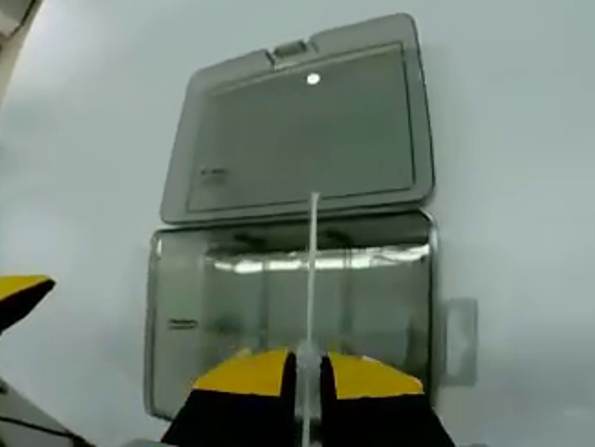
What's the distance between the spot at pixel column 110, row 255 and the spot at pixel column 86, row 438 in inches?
7.2

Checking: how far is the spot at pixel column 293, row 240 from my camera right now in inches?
8.4

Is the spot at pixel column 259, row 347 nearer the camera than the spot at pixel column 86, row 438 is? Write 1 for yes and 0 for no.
1

